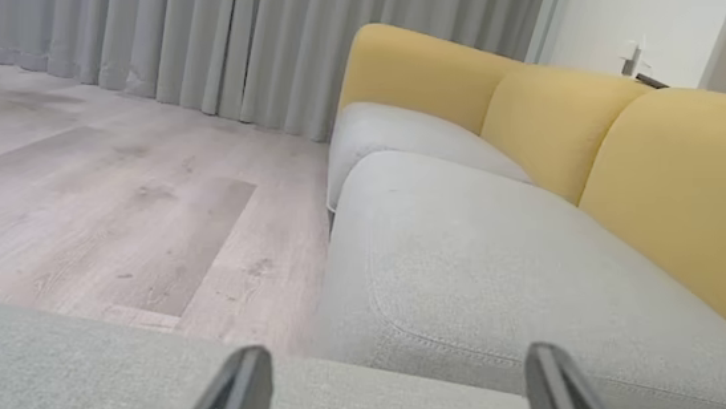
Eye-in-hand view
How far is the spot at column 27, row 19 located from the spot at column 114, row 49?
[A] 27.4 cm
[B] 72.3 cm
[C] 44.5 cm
C
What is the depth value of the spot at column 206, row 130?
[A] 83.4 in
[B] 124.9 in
B
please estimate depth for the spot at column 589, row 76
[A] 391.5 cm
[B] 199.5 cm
B
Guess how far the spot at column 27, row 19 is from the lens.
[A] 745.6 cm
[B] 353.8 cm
B
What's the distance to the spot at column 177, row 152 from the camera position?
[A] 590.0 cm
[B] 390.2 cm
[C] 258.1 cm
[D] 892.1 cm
C
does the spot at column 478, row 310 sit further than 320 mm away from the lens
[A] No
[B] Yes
B
